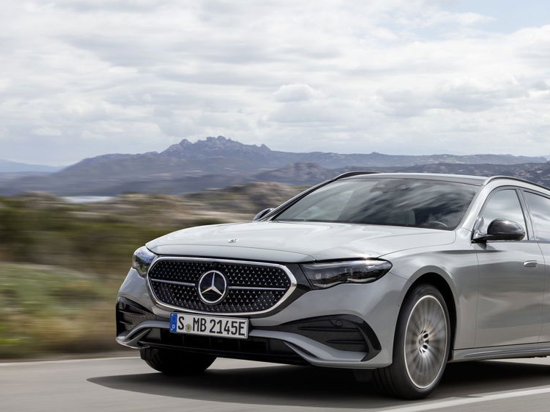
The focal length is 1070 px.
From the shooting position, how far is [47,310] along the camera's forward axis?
1115 centimetres

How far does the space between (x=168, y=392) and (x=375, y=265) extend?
1589mm

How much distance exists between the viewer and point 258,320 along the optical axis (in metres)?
6.73

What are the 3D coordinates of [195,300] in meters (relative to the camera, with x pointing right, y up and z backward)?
(-0.51, -0.61, -7.00)

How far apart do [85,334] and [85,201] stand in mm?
4893

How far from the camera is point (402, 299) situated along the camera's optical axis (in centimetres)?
688

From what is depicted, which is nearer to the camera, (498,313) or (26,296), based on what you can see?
(498,313)

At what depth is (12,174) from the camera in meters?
21.3

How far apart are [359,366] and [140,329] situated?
5.04ft

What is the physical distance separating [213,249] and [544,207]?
357 centimetres

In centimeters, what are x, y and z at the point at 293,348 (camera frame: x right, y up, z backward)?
(11, -88, -662)

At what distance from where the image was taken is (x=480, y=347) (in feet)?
25.5

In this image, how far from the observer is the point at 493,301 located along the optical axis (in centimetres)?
786

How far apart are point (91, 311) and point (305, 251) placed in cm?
466

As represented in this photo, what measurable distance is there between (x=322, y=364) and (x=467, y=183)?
2.48 meters

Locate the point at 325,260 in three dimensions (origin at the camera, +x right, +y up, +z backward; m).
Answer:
(0.32, -0.34, -6.74)

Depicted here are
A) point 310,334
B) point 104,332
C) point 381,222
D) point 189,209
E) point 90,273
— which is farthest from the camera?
point 189,209

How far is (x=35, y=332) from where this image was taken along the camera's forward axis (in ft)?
32.8

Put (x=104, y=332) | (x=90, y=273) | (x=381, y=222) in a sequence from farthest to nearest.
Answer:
(x=90, y=273), (x=104, y=332), (x=381, y=222)

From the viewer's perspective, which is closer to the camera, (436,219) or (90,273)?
(436,219)

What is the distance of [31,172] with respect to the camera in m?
24.1

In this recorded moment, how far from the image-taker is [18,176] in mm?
20618

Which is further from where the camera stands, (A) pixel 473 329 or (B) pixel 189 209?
(B) pixel 189 209
